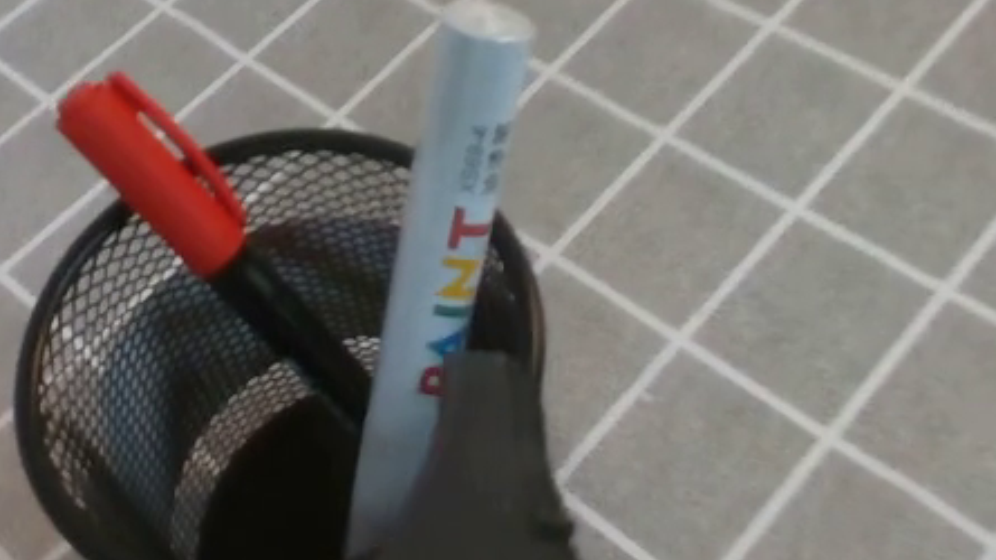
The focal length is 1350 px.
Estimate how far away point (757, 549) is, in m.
0.29
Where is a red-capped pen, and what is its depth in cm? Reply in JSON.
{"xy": [148, 173], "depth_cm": 24.1}
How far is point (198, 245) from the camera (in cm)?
24.6
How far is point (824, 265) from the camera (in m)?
0.33
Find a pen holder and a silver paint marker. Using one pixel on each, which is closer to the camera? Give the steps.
Pen holder: pixel (88, 379), depth ≈ 25.3 cm
Silver paint marker: pixel (444, 265), depth ≈ 22.4 cm
Comparison: 22.4 < 25.3
Answer: silver paint marker
